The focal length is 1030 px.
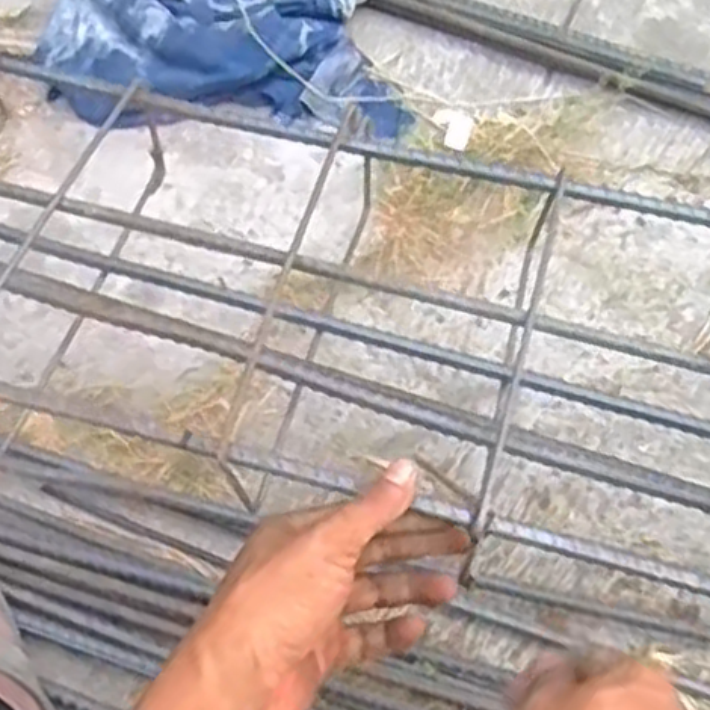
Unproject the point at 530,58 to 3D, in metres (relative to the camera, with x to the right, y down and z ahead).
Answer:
(0.165, -0.278, 0.945)

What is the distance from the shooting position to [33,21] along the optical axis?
3.196 feet

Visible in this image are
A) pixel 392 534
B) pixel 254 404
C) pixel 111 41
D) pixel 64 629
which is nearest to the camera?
pixel 392 534

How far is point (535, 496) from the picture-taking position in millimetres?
757

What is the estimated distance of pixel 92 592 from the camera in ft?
2.33

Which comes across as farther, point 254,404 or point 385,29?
point 385,29

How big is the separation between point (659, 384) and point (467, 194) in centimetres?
22.4

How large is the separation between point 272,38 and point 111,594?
48.8 centimetres

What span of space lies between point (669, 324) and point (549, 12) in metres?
0.35

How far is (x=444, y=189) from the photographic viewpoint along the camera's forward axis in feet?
2.86

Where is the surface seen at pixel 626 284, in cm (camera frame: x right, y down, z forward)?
(22.4, -5.8, 84.2)

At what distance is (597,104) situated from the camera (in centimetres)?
91.3

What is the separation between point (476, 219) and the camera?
0.86 m

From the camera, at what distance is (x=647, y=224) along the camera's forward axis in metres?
0.86

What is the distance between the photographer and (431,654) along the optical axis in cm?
67.9

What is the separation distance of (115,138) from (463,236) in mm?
325

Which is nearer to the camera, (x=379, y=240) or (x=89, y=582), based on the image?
(x=89, y=582)

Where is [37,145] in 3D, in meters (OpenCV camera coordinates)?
(-0.281, -0.186, 0.913)

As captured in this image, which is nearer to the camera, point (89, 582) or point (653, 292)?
point (89, 582)

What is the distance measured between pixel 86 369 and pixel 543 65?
1.611 feet

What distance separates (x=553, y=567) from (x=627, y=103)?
0.43 metres

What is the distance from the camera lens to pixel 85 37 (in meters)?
0.90

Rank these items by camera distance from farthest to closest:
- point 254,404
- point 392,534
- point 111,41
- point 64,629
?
point 111,41, point 254,404, point 64,629, point 392,534
